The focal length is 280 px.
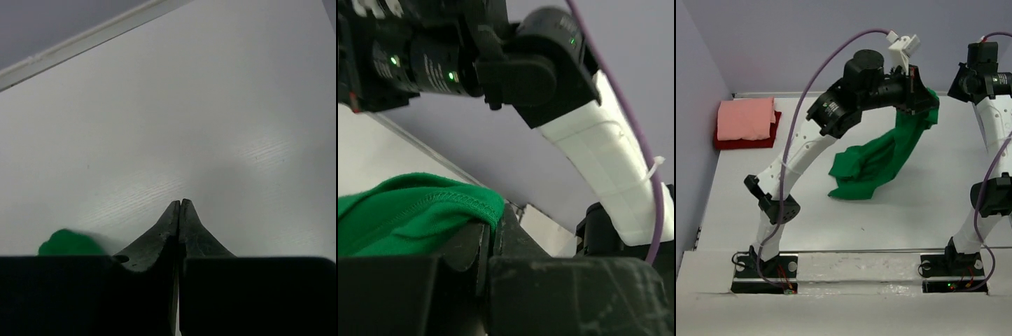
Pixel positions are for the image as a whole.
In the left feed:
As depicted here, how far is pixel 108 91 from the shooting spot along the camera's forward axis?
1.599 feet

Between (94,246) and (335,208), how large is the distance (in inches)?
15.66

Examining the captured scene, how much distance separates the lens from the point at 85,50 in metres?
0.502

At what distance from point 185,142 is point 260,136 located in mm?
120

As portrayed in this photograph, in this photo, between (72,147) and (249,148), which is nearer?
(249,148)

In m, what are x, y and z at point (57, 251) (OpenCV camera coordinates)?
(-0.193, 0.146, 0.501)

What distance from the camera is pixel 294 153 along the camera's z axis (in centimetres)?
41.4

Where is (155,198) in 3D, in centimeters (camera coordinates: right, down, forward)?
(-2.0, 5.1, 46.7)

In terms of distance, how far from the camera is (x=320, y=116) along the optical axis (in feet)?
1.331

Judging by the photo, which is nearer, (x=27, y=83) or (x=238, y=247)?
(x=238, y=247)

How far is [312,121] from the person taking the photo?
1.339 feet

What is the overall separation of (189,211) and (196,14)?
16.85 inches

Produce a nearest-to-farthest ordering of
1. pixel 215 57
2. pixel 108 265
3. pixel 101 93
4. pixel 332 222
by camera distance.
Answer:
pixel 108 265 < pixel 332 222 < pixel 215 57 < pixel 101 93

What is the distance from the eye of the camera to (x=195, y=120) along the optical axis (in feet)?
1.482

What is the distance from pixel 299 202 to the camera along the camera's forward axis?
412 mm

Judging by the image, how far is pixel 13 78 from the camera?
1.760 ft

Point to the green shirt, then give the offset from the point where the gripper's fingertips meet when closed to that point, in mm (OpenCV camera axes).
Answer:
(64, 246), offset (-189, 117, 349)

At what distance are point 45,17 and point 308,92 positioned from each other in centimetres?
42.3
